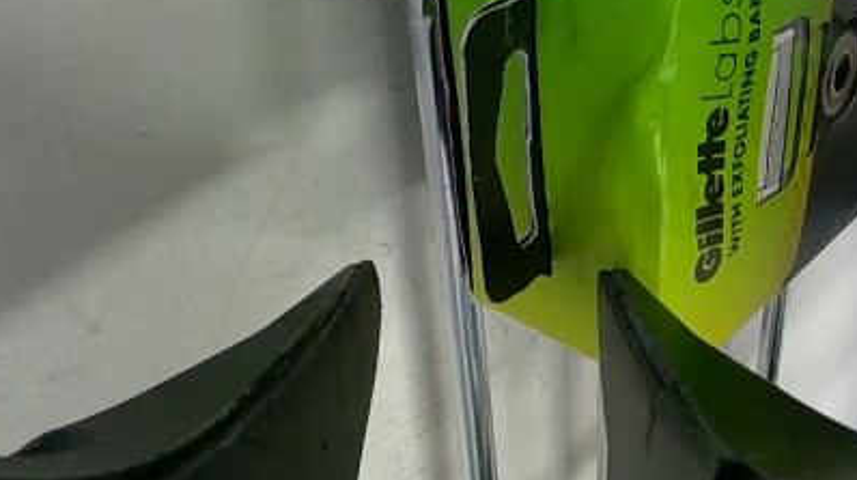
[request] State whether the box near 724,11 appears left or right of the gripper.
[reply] Right.
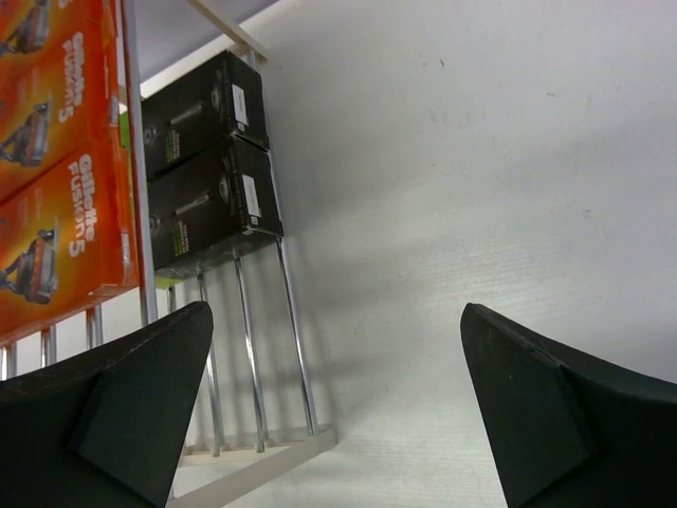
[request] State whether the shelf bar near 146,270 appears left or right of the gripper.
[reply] Left.
